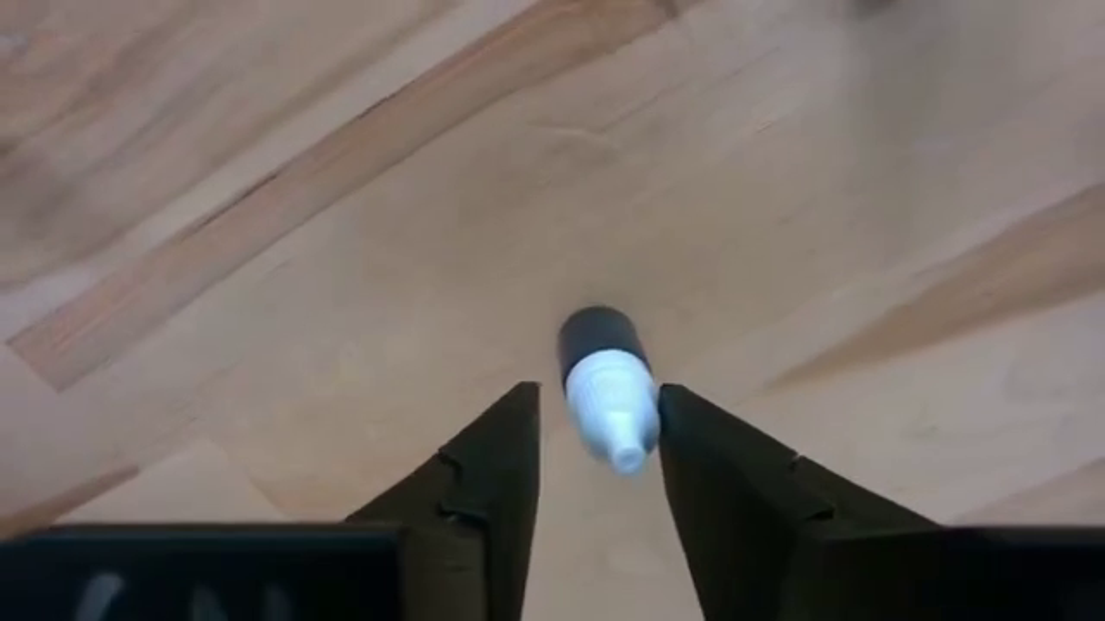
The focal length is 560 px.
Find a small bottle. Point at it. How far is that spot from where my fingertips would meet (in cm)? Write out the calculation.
Where the fingertips would meet: pixel (608, 414), depth ≈ 11.0 cm
Small bottle: pixel (605, 363), depth ≈ 10.9 cm
Forward = object depth - fingertip depth = 10.9 - 11.0 = -0.1 cm
Right of the fingertips ≈ -0.1 cm
Down from the fingertips ≈ -1.0 cm
Total distance = √(forward² + right² + down²) = √((-0.1)² + (-0.1)² + (-1.0)²) = 1.0 cm
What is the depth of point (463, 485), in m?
0.07
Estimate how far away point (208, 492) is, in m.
0.16
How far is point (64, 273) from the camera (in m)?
0.13
